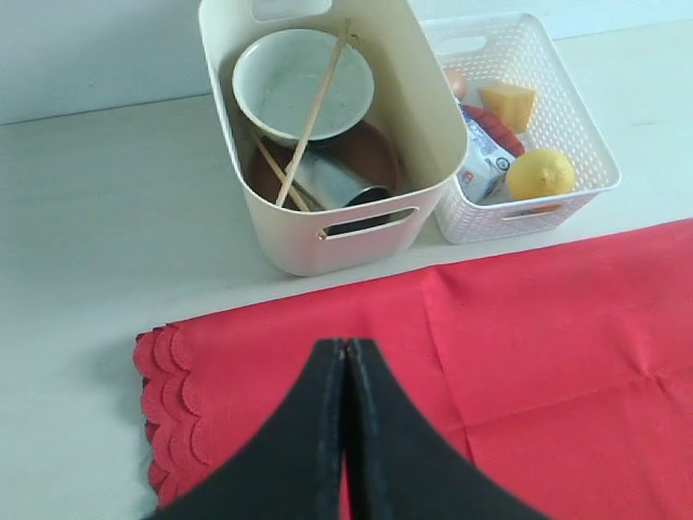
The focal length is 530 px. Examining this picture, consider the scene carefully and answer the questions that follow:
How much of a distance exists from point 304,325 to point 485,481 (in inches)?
15.70

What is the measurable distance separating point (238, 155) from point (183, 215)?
7.8 cm

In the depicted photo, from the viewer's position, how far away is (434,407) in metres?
0.444

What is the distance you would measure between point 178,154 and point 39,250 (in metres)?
0.154

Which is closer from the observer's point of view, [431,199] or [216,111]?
[431,199]

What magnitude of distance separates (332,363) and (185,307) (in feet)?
1.300

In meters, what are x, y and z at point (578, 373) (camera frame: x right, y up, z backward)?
(0.204, -0.120, -0.467)

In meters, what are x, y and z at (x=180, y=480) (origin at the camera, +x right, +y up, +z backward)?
(-0.123, -0.184, -0.404)

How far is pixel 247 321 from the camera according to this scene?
0.451 m

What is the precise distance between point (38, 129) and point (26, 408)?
0.906ft

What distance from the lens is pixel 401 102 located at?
1.643 feet

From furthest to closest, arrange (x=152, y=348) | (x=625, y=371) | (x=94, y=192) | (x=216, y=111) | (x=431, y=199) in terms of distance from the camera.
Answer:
1. (x=216, y=111)
2. (x=94, y=192)
3. (x=625, y=371)
4. (x=152, y=348)
5. (x=431, y=199)

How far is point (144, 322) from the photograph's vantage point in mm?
462

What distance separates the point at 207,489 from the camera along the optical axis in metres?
0.063

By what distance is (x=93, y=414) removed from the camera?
427 mm

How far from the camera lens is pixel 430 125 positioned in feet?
1.495

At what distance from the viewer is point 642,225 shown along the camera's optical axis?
546 millimetres

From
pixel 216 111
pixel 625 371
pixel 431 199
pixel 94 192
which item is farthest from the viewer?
pixel 216 111

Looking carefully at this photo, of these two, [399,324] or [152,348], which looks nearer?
[152,348]

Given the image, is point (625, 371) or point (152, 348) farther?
point (625, 371)

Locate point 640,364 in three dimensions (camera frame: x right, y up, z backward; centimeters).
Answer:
(26.0, -11.3, -47.3)

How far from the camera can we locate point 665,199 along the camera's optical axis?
0.562 metres

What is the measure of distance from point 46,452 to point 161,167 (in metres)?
0.267
